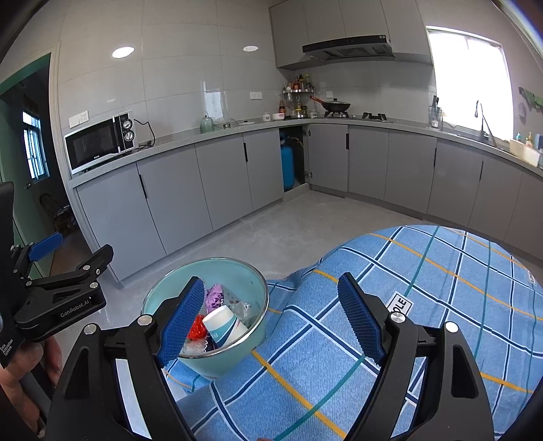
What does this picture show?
A kitchen with grey cabinets, seen from above a table with a checked cloth, where black gripper jaws are near a container of mixed items.

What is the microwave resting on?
The microwave is on the kitchen counter.

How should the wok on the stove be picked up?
By its handle, checking for heat first.

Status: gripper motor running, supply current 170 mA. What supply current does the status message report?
170 mA

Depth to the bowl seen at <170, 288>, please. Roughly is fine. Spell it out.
Thirty-seven centimetres.

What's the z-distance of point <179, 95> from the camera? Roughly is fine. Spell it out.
One hundred forty-seven centimetres.

